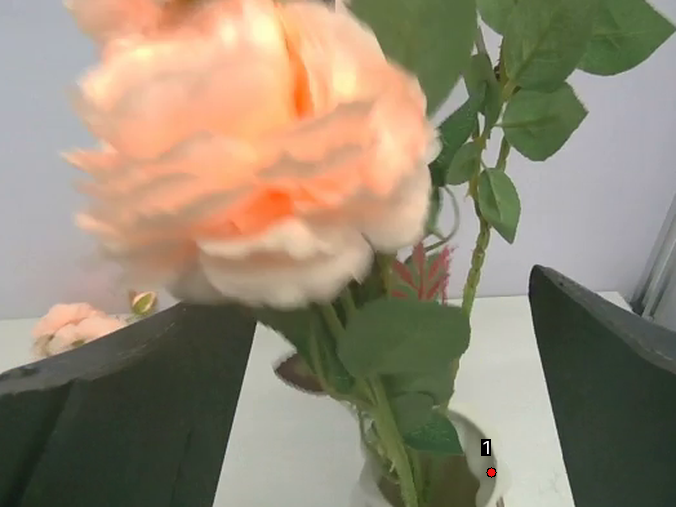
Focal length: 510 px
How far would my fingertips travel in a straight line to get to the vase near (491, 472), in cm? 13.8 cm.
